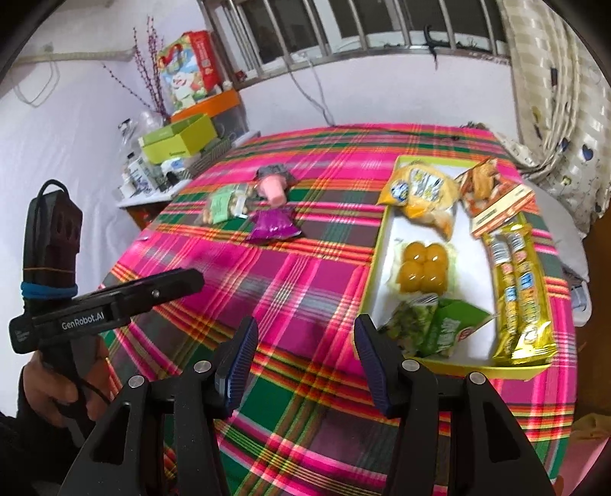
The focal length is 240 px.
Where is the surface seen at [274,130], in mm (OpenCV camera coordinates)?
(-125, -537, 867)

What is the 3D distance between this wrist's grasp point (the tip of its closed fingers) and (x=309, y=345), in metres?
0.068

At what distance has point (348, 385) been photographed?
0.154 metres

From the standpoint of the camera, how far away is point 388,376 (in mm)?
72

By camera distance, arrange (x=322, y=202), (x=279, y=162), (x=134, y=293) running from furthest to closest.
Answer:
(x=279, y=162) → (x=322, y=202) → (x=134, y=293)

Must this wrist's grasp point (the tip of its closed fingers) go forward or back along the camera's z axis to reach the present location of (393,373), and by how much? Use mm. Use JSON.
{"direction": "back", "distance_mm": 56}

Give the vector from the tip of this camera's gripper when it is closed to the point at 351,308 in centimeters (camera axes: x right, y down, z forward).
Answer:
(4.0, 0.7, 7.1)

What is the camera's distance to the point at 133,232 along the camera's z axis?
3.555 ft

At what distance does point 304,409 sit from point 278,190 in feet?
0.945

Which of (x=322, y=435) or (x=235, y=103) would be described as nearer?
(x=322, y=435)

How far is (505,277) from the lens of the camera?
0.140 m

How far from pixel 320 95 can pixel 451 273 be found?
779mm

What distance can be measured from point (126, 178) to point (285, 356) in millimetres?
1230

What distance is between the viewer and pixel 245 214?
0.360 metres

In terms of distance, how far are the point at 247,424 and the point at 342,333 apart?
4.34 inches

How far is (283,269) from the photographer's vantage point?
10.04 inches

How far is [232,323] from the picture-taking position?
0.224 metres

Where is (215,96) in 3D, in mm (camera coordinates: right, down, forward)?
(-333, -609, 675)

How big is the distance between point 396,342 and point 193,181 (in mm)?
654

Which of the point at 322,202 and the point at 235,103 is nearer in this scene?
the point at 322,202

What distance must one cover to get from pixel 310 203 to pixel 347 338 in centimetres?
21.2

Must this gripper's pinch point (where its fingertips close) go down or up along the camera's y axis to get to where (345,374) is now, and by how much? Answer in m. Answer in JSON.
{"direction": "down", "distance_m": 0.051}

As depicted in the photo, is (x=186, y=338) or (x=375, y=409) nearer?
(x=375, y=409)

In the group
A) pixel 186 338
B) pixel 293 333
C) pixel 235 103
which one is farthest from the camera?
pixel 235 103

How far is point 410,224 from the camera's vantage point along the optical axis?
9.46 inches

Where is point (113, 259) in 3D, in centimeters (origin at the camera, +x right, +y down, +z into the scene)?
(-109.2, 0.1, 101.9)

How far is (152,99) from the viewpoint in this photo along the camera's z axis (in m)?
0.756
